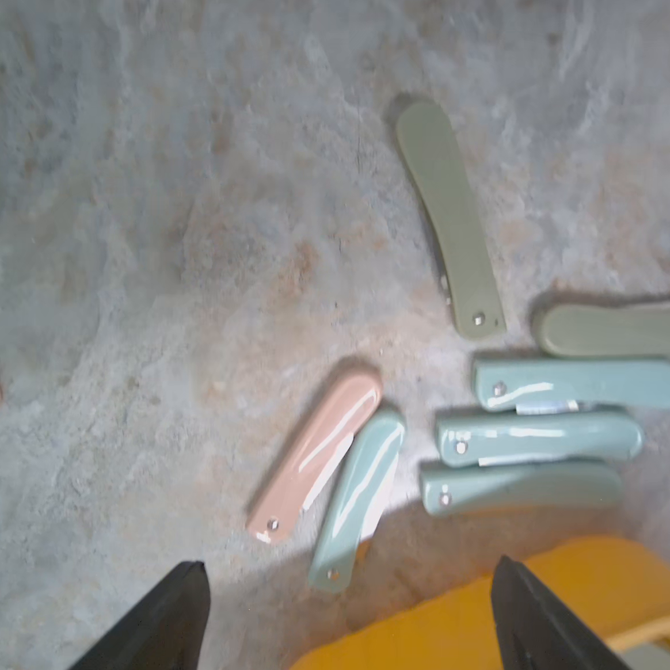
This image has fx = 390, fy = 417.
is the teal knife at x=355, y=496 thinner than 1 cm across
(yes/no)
no
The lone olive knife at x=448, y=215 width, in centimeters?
2.2 cm
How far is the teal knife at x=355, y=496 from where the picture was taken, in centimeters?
18.6 cm
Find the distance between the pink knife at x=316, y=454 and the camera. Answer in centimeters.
18.0 cm
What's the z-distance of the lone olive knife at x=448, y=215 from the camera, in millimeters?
166 mm
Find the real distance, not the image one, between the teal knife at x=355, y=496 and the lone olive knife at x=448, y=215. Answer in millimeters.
128 mm
